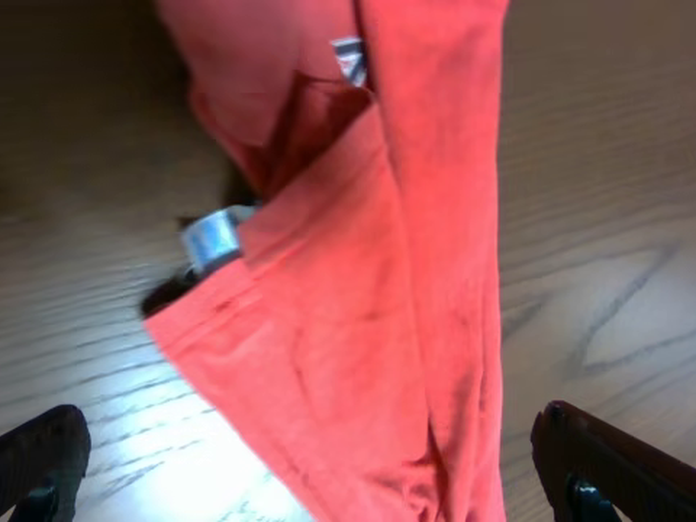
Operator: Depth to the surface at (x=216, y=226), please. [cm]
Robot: Around 16.5 cm
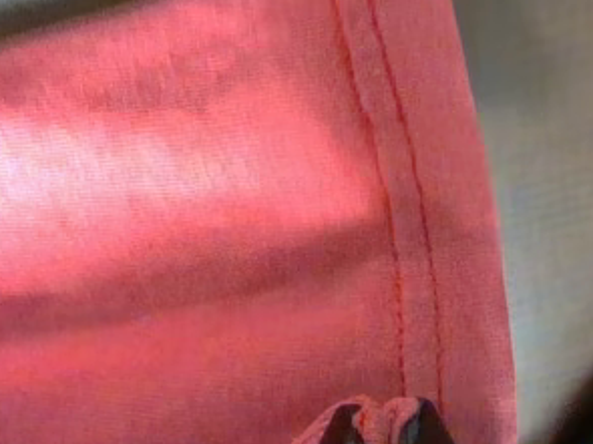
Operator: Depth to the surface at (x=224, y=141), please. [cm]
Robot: Around 14.1 cm
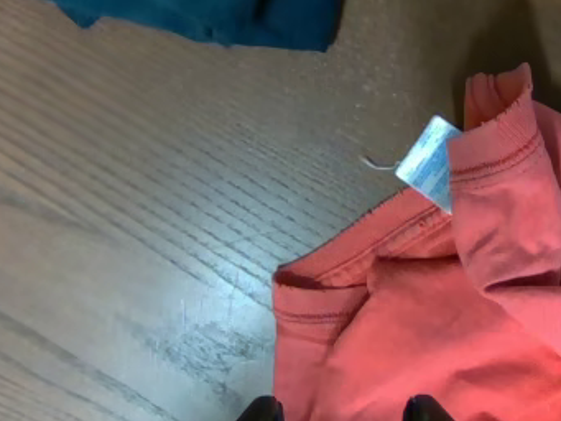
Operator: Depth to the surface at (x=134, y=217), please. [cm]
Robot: Around 26.2 cm
